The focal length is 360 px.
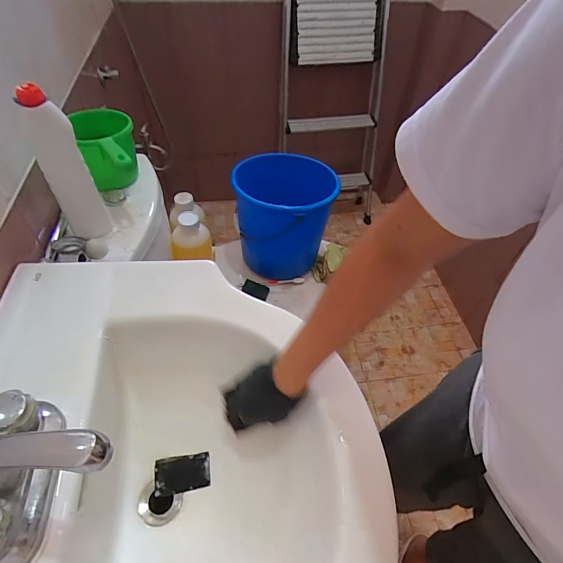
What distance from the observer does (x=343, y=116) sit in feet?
4.895

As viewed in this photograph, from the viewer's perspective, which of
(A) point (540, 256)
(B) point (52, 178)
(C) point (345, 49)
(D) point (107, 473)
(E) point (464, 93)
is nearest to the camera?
(A) point (540, 256)

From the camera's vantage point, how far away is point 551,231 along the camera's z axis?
17.3 centimetres

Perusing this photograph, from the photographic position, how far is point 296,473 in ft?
1.572

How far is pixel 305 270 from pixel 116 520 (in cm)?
66.5

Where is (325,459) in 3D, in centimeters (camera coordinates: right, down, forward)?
(5.8, 23.1, 46.7)

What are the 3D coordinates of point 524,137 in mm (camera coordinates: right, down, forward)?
(125, -74, 185)

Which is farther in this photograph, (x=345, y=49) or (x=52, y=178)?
(x=345, y=49)

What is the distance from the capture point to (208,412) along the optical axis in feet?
1.827

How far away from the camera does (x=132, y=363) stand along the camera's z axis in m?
0.532

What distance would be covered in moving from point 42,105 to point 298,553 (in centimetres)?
65.8

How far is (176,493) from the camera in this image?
0.519 meters

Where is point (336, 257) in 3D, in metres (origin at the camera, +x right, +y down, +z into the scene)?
(0.158, -0.069, 1.033)

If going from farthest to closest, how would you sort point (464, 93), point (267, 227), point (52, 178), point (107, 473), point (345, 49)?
point (345, 49)
point (267, 227)
point (52, 178)
point (107, 473)
point (464, 93)

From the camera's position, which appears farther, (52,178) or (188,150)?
(188,150)

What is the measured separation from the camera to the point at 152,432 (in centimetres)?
54.0

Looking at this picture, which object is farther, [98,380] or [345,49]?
[345,49]

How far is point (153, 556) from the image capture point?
18.24 inches

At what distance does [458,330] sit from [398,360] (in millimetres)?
294

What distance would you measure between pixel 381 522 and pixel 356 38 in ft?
4.441

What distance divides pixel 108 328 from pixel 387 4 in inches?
46.95

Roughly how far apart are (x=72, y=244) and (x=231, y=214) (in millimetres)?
1106

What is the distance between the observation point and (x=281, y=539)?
1.422ft
